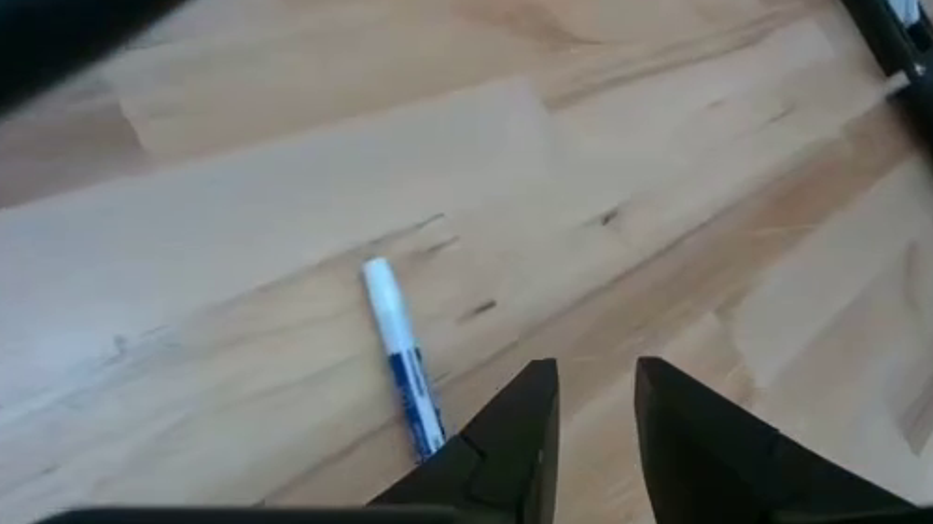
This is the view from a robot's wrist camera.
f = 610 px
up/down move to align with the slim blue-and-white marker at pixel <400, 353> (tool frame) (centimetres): down by 3.1
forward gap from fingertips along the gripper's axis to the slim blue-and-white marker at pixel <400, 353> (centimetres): 7.6
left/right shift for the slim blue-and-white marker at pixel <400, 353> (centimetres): left by 5.7
